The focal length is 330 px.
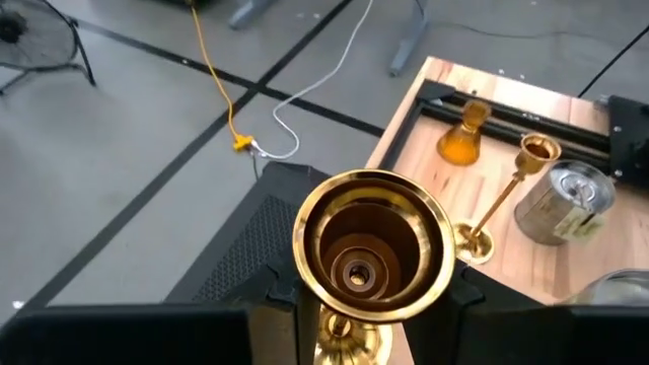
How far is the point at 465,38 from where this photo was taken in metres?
2.335

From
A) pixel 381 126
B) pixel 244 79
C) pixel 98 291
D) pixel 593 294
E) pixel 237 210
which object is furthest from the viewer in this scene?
pixel 244 79

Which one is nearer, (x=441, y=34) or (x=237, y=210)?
(x=237, y=210)

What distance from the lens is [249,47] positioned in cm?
219.4

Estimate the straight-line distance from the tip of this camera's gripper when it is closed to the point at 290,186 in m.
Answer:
0.594

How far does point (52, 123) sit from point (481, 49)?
2.662 m

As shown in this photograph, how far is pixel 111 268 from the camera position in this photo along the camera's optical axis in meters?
1.290

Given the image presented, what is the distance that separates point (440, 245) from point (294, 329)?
38mm

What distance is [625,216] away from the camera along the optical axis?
1.544 ft

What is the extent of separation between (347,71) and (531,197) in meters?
1.791

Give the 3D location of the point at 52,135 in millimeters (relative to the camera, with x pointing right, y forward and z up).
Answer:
(-1437, 1697, 263)

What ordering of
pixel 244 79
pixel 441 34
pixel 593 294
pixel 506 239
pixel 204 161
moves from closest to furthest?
1. pixel 593 294
2. pixel 506 239
3. pixel 204 161
4. pixel 244 79
5. pixel 441 34

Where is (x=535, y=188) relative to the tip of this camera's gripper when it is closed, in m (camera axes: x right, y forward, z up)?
(0.266, 0.322, 0.016)

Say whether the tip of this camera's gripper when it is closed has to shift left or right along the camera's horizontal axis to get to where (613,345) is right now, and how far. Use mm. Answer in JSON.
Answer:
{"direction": "right", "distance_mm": 22}

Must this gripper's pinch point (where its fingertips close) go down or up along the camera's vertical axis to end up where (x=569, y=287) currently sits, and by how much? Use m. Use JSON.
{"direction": "down", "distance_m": 0.109}

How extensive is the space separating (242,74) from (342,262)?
2111 mm

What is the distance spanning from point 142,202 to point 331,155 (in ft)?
2.955

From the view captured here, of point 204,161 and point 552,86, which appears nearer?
point 204,161

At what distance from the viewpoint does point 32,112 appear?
1.791m

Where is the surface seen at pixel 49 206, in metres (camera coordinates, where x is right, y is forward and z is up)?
(-1.241, 1.449, -0.092)

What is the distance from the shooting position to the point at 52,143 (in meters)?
1.664

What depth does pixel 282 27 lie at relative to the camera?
233.9 centimetres

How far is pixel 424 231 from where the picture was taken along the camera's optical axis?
0.084 m

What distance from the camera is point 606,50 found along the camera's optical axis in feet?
7.467

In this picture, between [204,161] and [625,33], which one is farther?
[625,33]

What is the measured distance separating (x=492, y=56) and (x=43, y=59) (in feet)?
8.983

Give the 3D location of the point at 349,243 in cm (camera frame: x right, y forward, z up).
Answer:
(0.7, 10.1, -1.8)
